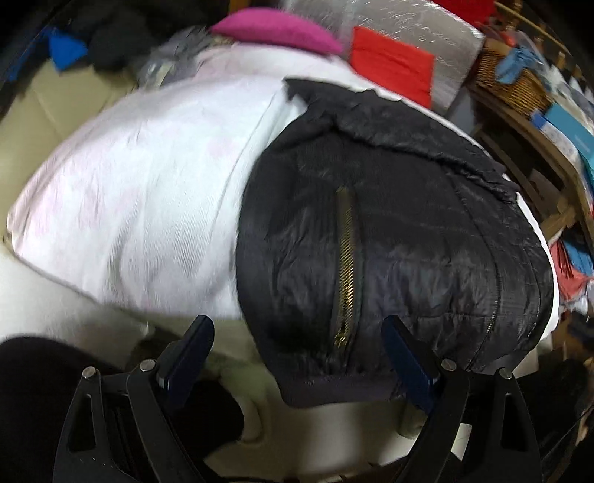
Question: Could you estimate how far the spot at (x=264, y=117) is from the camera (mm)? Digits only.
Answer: 316

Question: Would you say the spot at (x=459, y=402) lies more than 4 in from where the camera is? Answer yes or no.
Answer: no

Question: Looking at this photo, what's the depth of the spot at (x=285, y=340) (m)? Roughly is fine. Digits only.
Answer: 0.18

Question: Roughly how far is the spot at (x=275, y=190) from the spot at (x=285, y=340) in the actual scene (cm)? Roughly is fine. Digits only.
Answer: 12

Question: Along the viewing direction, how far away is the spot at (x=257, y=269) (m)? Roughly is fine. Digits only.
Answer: 0.17

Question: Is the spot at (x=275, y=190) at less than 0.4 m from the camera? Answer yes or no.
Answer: yes

